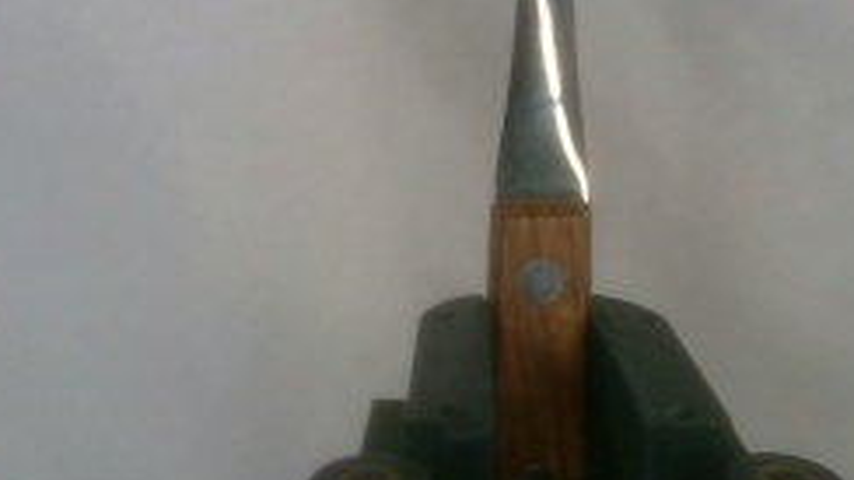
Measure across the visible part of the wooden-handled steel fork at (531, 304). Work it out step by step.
True span: about 1.0 cm
Opposite edges: (493, 304), (587, 305)
Span in pixels = sqrt((587 - 493)^2 + (305 - 304)^2) = 94 px
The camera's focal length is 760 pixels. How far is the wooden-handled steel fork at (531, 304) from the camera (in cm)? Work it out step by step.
Depth = focal length * true span / span in pixels = 760 * 1.0 / 94 = 8.1 cm
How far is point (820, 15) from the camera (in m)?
0.148
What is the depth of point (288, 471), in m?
0.145
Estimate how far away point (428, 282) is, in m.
0.148
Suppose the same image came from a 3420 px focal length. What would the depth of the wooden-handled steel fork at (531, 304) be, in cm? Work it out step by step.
Depth = focal length * true span / span in pixels = 3420 * 1.0 / 94 = 36.4 cm
